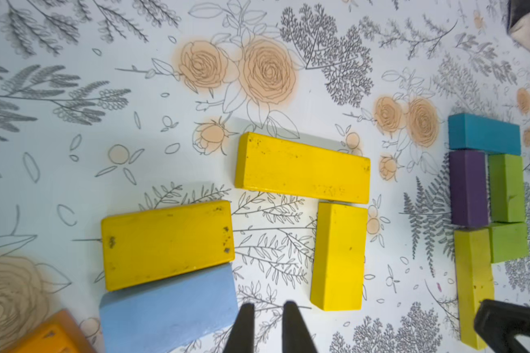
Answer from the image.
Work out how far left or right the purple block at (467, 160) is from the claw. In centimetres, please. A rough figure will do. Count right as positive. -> 17
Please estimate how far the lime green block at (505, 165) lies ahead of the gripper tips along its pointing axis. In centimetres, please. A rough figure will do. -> 16
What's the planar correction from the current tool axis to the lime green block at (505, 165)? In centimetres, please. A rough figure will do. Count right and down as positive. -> 23, 3
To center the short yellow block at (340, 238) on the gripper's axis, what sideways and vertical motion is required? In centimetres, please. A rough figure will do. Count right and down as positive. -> 5, 3
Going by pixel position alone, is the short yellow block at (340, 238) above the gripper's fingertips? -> yes
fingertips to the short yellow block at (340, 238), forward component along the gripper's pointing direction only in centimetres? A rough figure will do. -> 7
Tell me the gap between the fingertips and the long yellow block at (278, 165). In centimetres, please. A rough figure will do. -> 8
